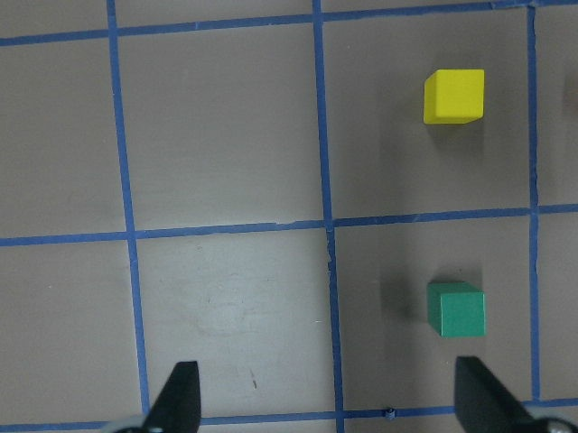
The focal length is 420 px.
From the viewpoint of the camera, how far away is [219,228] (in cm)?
50.3

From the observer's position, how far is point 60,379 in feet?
1.736

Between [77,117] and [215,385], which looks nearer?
[77,117]

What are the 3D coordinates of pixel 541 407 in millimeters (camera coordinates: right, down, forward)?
(304, 237, 521)

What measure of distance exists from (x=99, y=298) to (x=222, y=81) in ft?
0.985

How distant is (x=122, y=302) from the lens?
1.692 ft

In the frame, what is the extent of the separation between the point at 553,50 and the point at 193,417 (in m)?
0.531

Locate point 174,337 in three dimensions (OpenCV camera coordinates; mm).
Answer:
(-150, 150, 519)

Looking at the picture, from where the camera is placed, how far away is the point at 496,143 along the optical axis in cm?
48.7

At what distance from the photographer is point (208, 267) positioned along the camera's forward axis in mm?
509

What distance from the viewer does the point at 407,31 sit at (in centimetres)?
47.2

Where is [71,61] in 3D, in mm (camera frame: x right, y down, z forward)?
(-257, -177, 482)

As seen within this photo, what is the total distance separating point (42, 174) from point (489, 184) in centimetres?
52.7

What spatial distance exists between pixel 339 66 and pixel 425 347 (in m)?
0.351

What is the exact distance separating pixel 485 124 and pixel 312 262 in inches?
10.11

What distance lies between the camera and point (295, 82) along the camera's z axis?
0.482m

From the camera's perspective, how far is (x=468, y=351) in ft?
1.692

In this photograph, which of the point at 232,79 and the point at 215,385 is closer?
the point at 232,79

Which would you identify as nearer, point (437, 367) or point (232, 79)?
point (232, 79)

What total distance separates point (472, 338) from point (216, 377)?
31.8 centimetres

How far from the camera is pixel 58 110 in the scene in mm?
490
